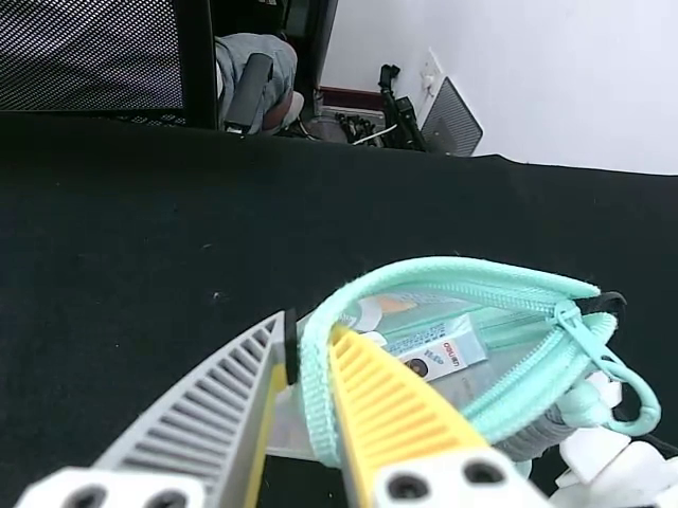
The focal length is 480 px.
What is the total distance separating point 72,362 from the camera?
0.29m

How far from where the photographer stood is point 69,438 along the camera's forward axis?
0.27 metres

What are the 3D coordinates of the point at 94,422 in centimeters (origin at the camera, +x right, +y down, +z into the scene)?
(-13.1, 9.8, 27.2)

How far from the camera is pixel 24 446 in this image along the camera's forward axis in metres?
0.26

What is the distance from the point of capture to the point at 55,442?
0.26m

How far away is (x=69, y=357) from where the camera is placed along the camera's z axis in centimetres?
28.7

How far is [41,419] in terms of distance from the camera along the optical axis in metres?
0.27

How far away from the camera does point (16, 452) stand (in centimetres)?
25.7

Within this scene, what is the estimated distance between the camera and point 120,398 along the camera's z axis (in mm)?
281

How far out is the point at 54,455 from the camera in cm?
25.9
